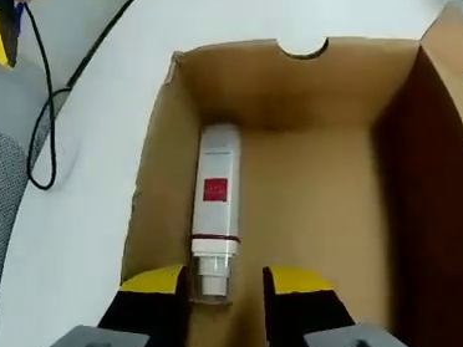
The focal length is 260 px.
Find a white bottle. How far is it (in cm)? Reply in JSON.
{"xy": [215, 215], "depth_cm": 15.2}
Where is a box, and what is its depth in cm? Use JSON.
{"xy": [387, 182], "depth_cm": 16.4}
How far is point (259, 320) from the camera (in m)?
0.141
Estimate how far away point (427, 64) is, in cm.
11.0
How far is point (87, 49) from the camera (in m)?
1.655
